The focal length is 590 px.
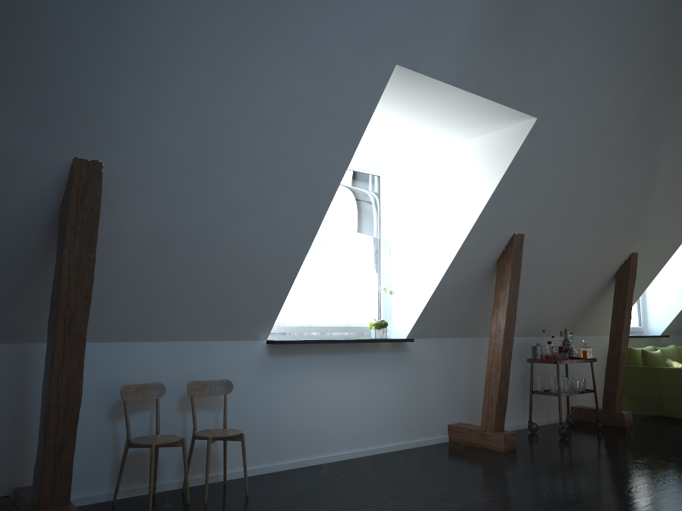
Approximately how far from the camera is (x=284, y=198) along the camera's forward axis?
367cm

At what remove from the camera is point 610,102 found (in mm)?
4672

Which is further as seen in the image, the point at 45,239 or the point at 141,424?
the point at 141,424

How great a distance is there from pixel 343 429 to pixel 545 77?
3.06 meters

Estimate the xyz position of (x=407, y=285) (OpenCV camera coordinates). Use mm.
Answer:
(594, 266, 5296)

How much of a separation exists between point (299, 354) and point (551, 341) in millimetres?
2777

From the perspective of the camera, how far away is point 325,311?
20945mm

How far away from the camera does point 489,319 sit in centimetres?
578

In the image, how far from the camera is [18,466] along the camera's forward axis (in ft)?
10.8

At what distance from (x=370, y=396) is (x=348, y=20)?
3029 millimetres

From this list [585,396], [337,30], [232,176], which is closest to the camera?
[337,30]

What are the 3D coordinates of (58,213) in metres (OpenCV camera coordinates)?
(-1.43, -0.21, 2.99)

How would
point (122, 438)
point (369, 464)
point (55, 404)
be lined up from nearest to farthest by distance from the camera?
point (55, 404), point (122, 438), point (369, 464)

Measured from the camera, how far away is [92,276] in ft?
9.76

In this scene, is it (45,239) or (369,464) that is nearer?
(45,239)

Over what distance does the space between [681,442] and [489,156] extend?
3266 millimetres

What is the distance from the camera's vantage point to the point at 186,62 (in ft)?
9.44

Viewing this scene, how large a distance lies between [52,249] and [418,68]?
2.32 metres

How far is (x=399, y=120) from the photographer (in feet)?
14.5

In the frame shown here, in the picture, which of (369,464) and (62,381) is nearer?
(62,381)

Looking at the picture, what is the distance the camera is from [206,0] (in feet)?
9.03

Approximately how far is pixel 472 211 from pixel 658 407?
393 cm

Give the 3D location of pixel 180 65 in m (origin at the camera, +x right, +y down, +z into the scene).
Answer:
(-0.78, -0.93, 2.87)
